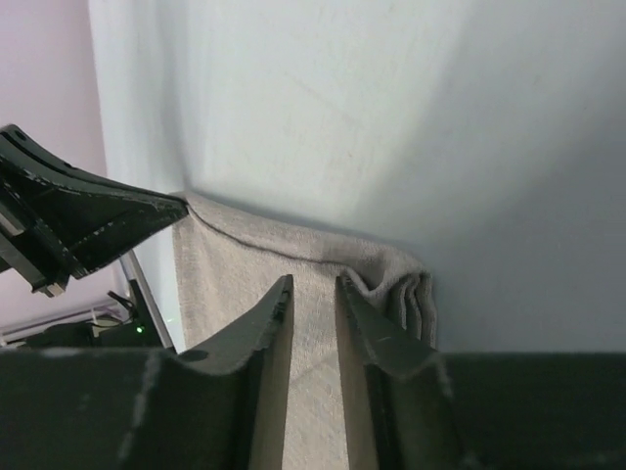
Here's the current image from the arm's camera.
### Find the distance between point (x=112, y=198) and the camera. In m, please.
About 0.256 m.

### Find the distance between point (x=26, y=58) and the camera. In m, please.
About 0.526 m.

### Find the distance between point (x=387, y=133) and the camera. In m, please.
About 0.137 m.

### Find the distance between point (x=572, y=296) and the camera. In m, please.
About 0.096 m.

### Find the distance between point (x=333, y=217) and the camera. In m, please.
About 0.171 m.

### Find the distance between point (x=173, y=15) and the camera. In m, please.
About 0.286 m.

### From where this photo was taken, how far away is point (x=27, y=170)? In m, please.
About 0.225 m.

